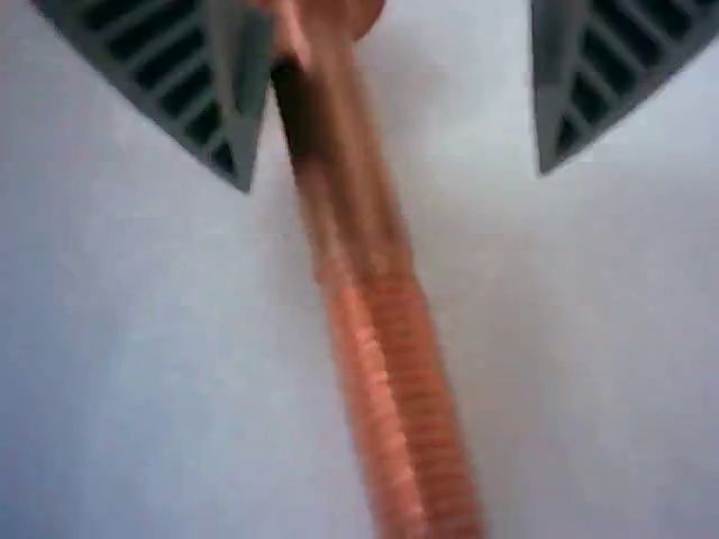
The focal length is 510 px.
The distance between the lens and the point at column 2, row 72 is 4.8 inches.
